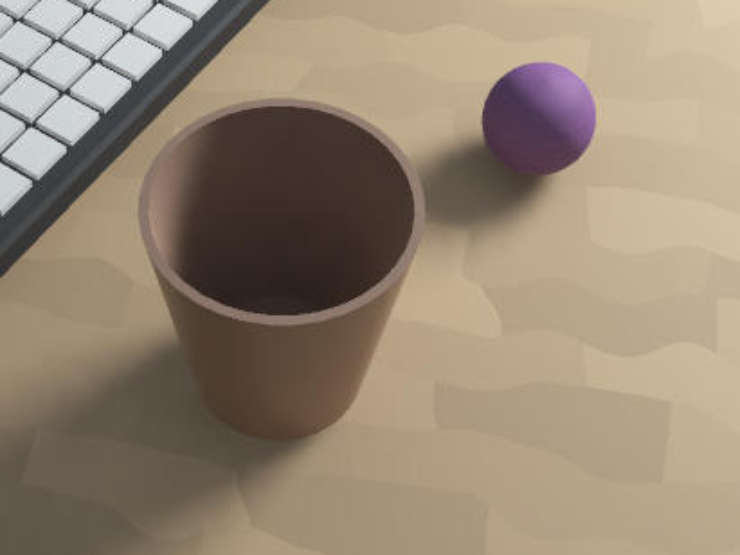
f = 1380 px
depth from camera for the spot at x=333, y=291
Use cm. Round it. Approx. 46 centimeters.
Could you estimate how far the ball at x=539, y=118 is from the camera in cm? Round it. Approx. 48 centimeters.
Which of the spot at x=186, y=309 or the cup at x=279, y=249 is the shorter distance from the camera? The spot at x=186, y=309.
